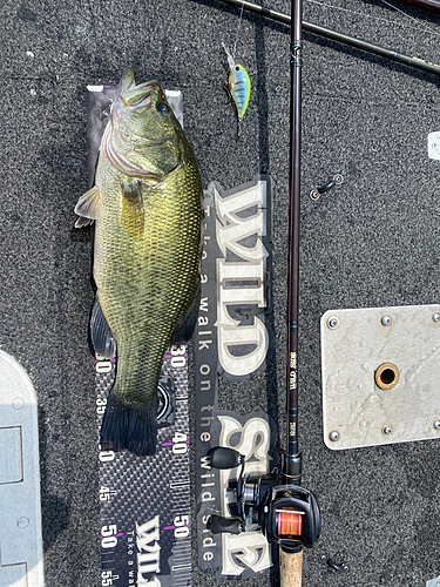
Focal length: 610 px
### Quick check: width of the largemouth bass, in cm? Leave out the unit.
10.4

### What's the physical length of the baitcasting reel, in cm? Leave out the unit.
14.0

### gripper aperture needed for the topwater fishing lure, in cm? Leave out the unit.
2.7

